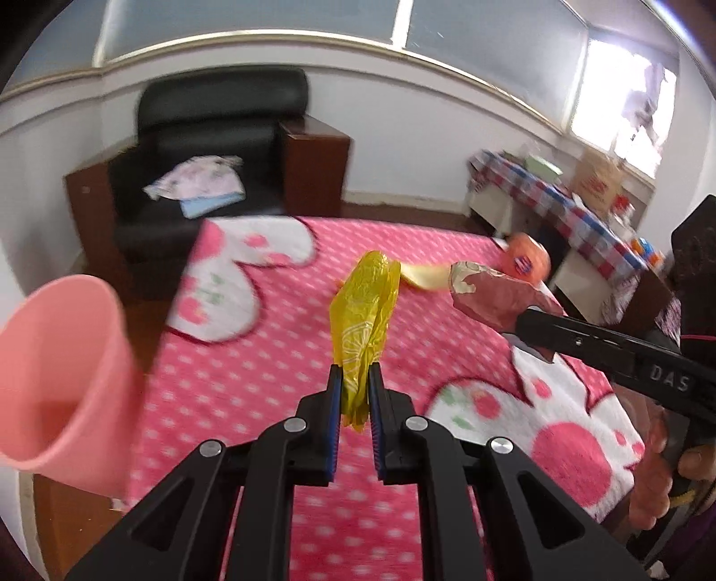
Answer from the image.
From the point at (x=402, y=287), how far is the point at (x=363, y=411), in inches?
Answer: 8.6 in
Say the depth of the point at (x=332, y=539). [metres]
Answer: 0.121 m
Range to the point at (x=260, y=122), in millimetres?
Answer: 931 mm
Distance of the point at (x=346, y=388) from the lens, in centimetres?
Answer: 10.8 cm
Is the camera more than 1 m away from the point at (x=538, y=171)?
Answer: yes
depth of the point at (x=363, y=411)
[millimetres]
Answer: 109 mm
